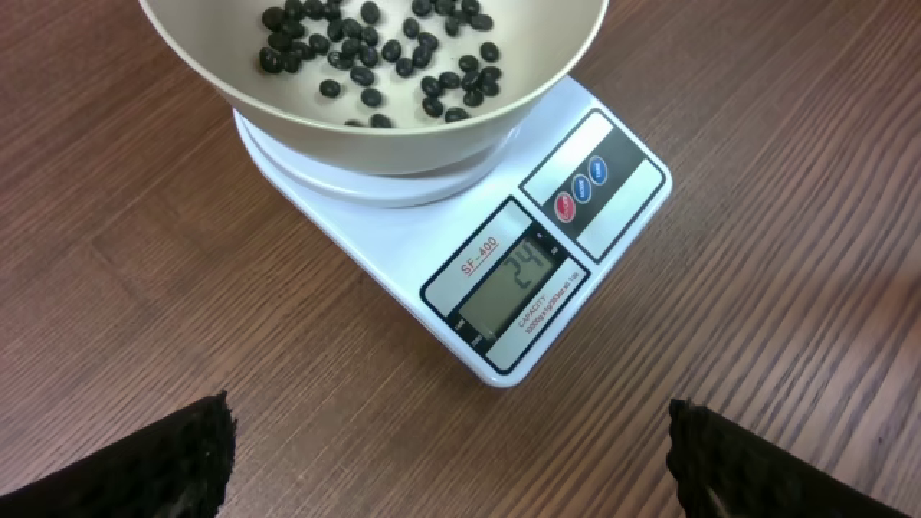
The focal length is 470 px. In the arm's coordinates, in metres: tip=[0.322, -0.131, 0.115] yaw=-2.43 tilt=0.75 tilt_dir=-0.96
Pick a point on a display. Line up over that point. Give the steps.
Display: at (513, 282)
Where the gripper would land: (433, 412)
Offset right in the picture ≈ 0.036 m
Offset up in the picture ≈ 0.059 m
Picture right, in the arm's axes = (cos(yaw), sin(yaw)) = (cos(-2.43), sin(-2.43)) = (-0.757, -0.653)
Picture up, in the arm's axes = (-sin(yaw), cos(yaw)) = (0.653, -0.757)
Move = offset right × picture right + offset up × picture up = 0.036 × (-0.757, -0.653) + 0.059 × (0.653, -0.757) = (0.011, -0.068) m
Target = tip + move = (0.322, -0.131) + (0.011, -0.068) = (0.333, -0.199) m
Length of the move = √(0.011² + (-0.068)²) = 0.069 m
Lined up to begin with (within 0.02 m)? 0.069 ≥ 0.02, so no
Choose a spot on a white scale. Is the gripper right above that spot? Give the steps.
White scale: at (491, 239)
Where the gripper would land: (433, 412)
Offset right in the picture ≈ 0.025 m
Offset up in the picture ≈ 0.078 m
Picture right, in the arm's axes = (cos(yaw), sin(yaw)) = (cos(-2.43), sin(-2.43)) = (-0.757, -0.653)
Picture up, in the arm's axes = (-sin(yaw), cos(yaw)) = (0.653, -0.757)
Move = offset right × picture right + offset up × picture up = 0.025 × (-0.757, -0.653) + 0.078 × (0.653, -0.757) = (0.032, -0.075) m
Target = tip + move = (0.322, -0.131) + (0.032, -0.075) = (0.354, -0.206) m
Length of the move = √(0.032² + (-0.075)²) = 0.082 m
Lined up (within 0.02 m)? 0.082 ≥ 0.02, so no
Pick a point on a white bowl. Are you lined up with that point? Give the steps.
White bowl: at (212, 29)
Where the gripper would land: (433, 412)
Offset right in the picture ≈ -0.094 m
Offset up in the picture ≈ 0.146 m
Picture right, in the arm's axes = (cos(yaw), sin(yaw)) = (cos(-2.43), sin(-2.43)) = (-0.757, -0.653)
Picture up, in the arm's axes = (-sin(yaw), cos(yaw)) = (0.653, -0.757)
Move = offset right × picture right + offset up × picture up = -0.094 × (-0.757, -0.653) + 0.146 × (0.653, -0.757) = (0.166, -0.049) m
Target = tip + move = (0.322, -0.131) + (0.166, -0.049) = (0.488, -0.180) m
Length of the move = √(0.166² + (-0.049)²) = 0.173 m
Lined up (within 0.02 m)? 0.173 ≥ 0.02, so no
